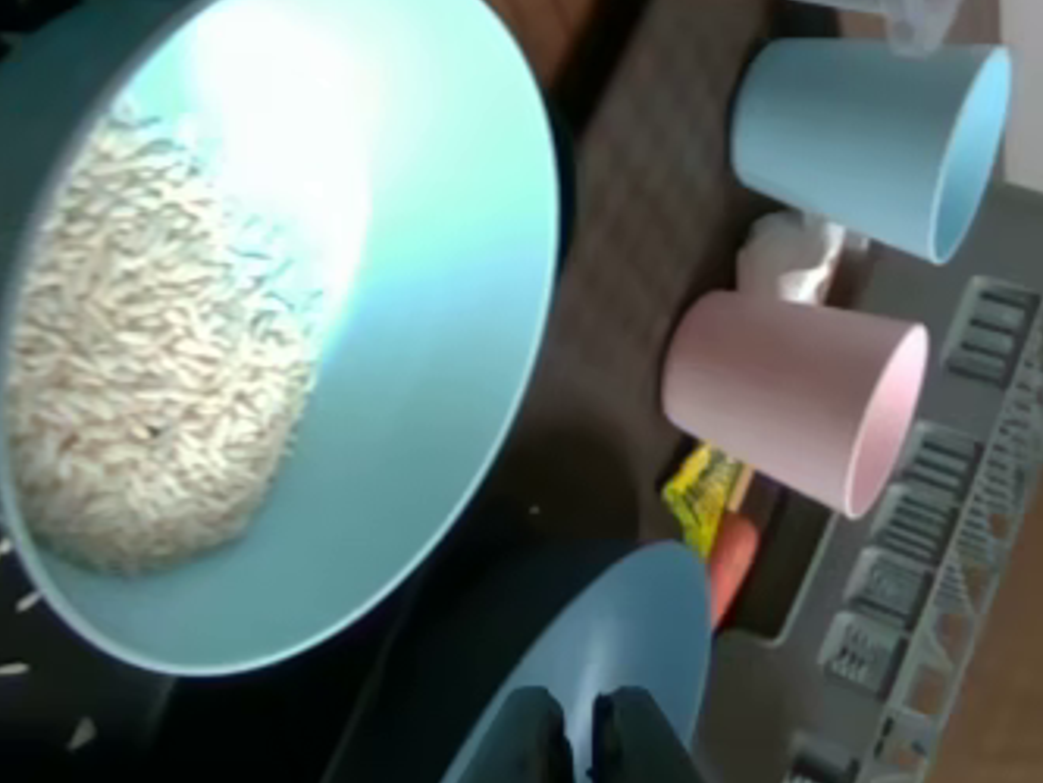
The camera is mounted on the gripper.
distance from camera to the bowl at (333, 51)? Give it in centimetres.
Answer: Looks like 19 cm.
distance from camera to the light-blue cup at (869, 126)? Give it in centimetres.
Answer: Looks like 34 cm.
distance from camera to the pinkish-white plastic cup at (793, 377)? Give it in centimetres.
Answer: Looks like 36 cm.
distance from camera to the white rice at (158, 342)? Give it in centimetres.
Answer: Looks like 17 cm.
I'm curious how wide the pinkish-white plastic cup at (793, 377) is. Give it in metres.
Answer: 0.06 m wide.
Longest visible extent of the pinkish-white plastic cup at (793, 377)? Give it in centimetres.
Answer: About 10 cm.
